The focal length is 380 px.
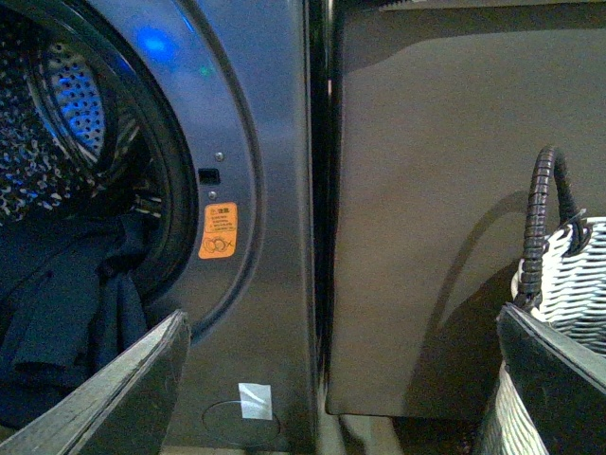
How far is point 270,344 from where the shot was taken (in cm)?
44.2

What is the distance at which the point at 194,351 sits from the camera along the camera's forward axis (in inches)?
18.08

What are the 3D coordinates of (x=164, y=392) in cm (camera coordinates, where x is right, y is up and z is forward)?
(-3.1, -3.6, 8.5)

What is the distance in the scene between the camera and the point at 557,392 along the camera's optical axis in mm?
79

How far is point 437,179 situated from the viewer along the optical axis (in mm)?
342

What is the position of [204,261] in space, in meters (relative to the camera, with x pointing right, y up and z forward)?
(-0.102, -0.030, 0.390)

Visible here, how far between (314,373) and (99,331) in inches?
10.08

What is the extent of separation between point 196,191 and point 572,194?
0.343 meters

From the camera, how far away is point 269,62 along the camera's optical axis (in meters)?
0.279

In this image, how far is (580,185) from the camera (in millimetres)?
332

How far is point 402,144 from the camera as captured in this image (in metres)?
0.328

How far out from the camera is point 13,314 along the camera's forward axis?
413mm

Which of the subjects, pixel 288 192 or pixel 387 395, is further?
pixel 387 395

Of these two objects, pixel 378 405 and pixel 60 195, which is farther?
pixel 60 195

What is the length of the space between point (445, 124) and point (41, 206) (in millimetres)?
736

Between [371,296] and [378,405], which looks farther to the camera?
[378,405]

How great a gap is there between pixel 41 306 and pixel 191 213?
204 millimetres
